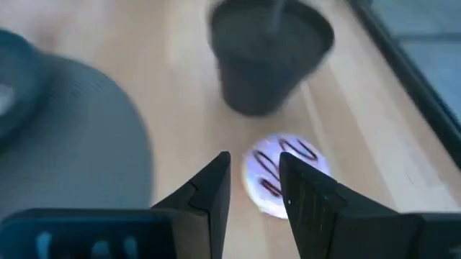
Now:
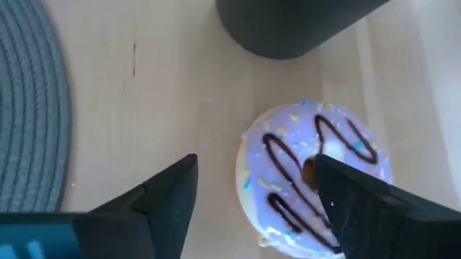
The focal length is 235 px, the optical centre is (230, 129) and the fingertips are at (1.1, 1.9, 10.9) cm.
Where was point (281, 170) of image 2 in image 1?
[265, 168]
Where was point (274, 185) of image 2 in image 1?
[262, 174]
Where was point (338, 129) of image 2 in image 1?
[292, 144]
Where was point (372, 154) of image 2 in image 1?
[313, 156]
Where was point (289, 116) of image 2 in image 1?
[266, 141]
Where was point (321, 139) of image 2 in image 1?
[284, 150]
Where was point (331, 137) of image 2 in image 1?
[289, 148]
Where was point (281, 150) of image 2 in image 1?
[264, 159]
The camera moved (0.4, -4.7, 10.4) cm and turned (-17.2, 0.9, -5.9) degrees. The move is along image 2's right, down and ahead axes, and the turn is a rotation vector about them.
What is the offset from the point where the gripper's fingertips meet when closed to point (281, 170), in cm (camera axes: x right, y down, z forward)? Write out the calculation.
Same point in image 1: (265, 168)
Lens distortion: small
With the camera's turn undone = (265, 168) rotated by (17.2, -0.9, 5.9) degrees = (260, 100)
Parallax in y = 100 − 170 = -70 px
Pixels from centre = 100 − 129 = -29 px
Depth = (focal length × move down − pixels from centre × move ahead) ÷ parallax = (235 × (-4.7) − (-29) × 10.4) ÷ (-70) = (-1104.5 − (-301.6)) ÷ (-70) = -802.9 ÷ (-70) = 11.5 cm
Right of the camera = (x − centre x) × depth ÷ focal length = (281 − 230) × 11.5 ÷ 235 = 2.5 cm
Down from the camera = (y − centre y) × depth ÷ focal length = (170 − 129) × 11.5 ÷ 235 = 2.0 cm
Offset = (right, down, depth) − fingertips = (2.5, 2.0, 11.5) − (1.1, 1.9, 10.9) = (1.4, 0.1, 0.6) cm
Is that point where the fingertips would close? yes
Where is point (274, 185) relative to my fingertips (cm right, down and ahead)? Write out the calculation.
Same point in image 1: (262, 174)
Lens distortion: small
With the camera's turn undone = (262, 174) rotated by (17.2, -0.9, 5.9) degrees = (257, 106)
Parallax in y = 106 − 185 = -79 px
Pixels from centre = 106 − 129 = -23 px
Depth = (focal length × move down − pixels from centre × move ahead) ÷ parallax = (235 × (-4.7) − (-23) × 10.4) ÷ (-79) = (-1104.5 − (-239.2)) ÷ (-79) = -865.3 ÷ (-79) = 11.0 cm
Right of the camera = (x − centre x) × depth ÷ focal length = (274 − 230) × 11.0 ÷ 235 = 2.1 cm
Down from the camera = (y − centre y) × depth ÷ focal length = (185 − 129) × 11.0 ÷ 235 = 2.6 cm
Offset = (right, down, depth) − fingertips = (2.1, 2.6, 11.0) − (1.1, 1.9, 10.9) = (1.0, 0.7, 0.1) cm
Is that point where the fingertips would close? yes
